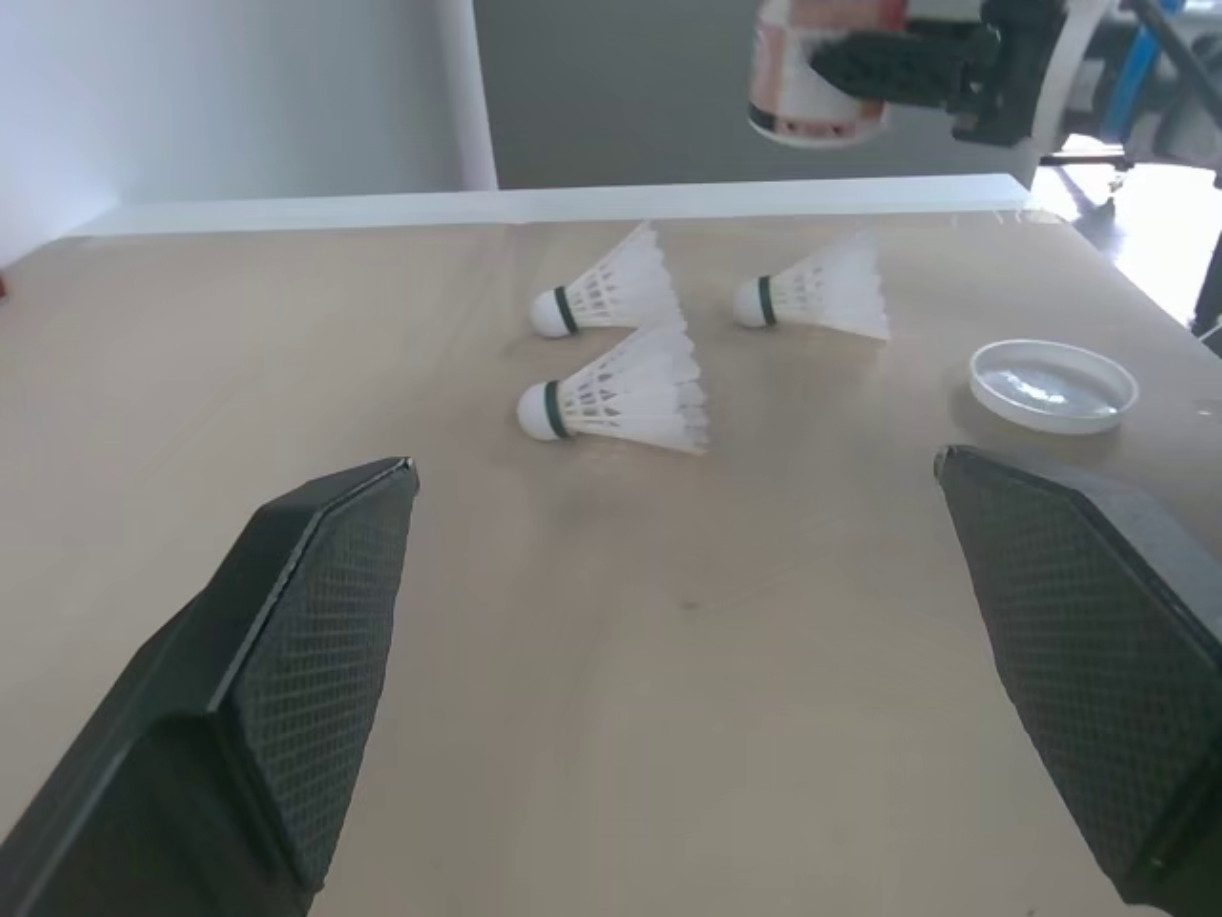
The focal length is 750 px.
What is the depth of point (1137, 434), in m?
0.321
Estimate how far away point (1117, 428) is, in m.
0.325
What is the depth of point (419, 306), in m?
0.452
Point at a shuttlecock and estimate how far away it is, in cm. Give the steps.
Position in the image: (625, 291)
Edge pixels: (531, 310), (668, 269)
Apparent span = √((668 − 531)² + (310 − 269)²) = 143 px
Physical span ≈ 7.6 cm
Depth = focal length × physical span ÷ apparent span = 750 × 7.6 ÷ 143 = 39.9 cm
